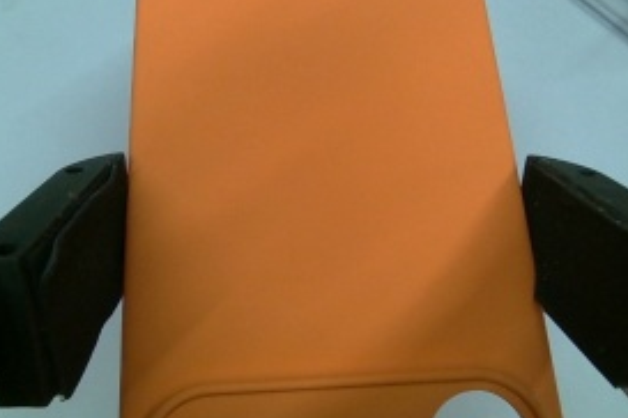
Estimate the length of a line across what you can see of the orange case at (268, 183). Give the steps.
Real size ≈ 7.1 cm
Edge pixels: (132, 183), (516, 183)
Apparent size = 516 - 132 = 384 px
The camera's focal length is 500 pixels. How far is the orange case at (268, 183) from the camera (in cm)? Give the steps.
Depth = focal length * real size / apparent size = 500 * 7.1 / 384 = 9.2 cm
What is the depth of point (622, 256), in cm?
7.1
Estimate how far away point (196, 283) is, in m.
0.087
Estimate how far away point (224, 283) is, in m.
0.087
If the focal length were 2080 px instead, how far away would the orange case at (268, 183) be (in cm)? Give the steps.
Depth = focal length * real size / apparent size = 2080 * 7.1 / 384 = 38.5 cm
